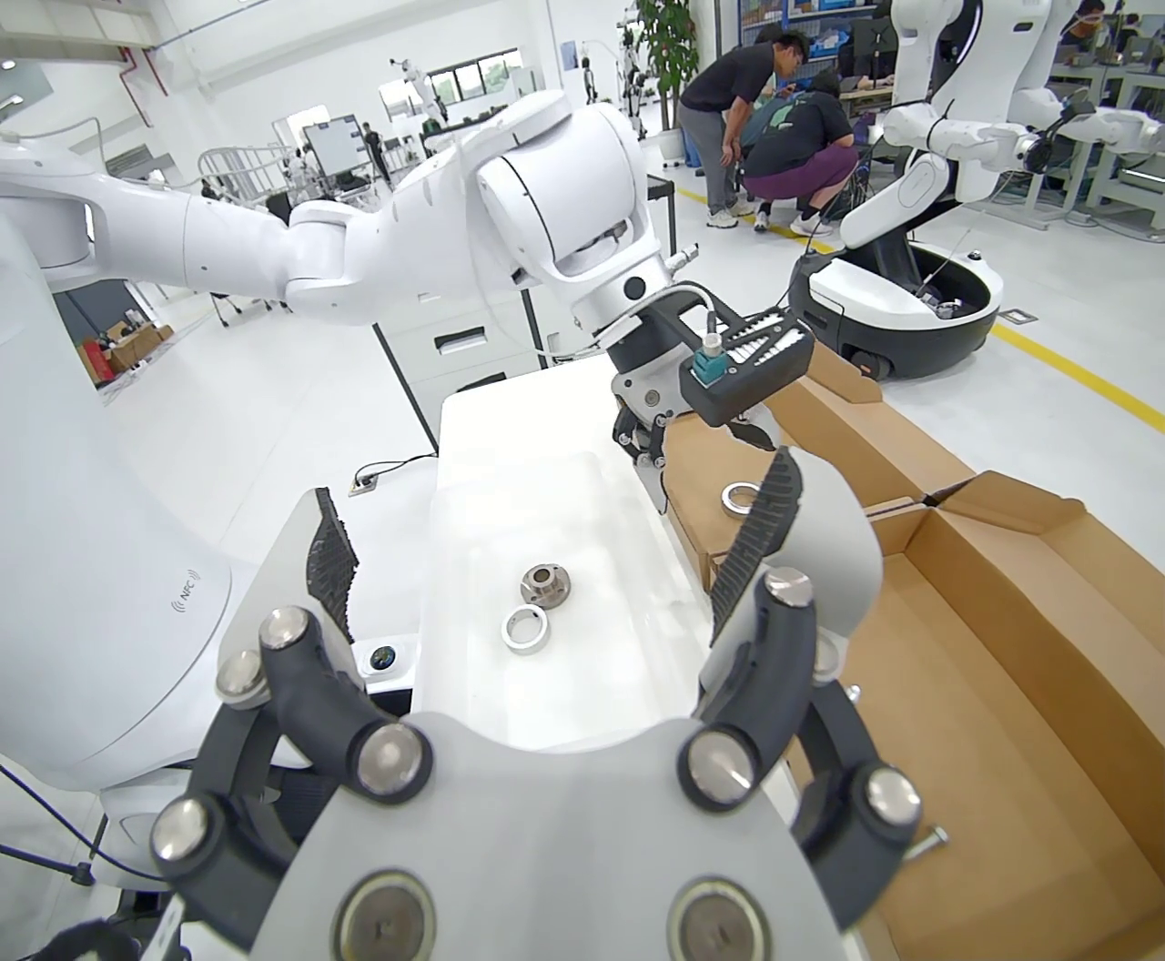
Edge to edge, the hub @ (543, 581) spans 5.2 cm.
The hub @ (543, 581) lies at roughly 48.8 cm from the camera.
